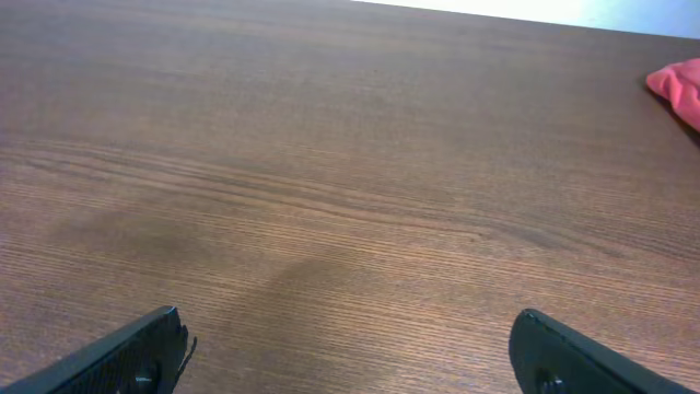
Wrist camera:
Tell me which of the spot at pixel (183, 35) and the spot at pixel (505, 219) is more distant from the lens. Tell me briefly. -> The spot at pixel (183, 35), by depth.
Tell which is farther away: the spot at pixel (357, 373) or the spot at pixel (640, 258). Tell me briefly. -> That's the spot at pixel (640, 258).
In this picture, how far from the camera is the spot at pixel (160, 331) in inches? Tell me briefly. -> It's about 3.3 inches away.
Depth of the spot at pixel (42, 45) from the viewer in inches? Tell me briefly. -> 16.4 inches.
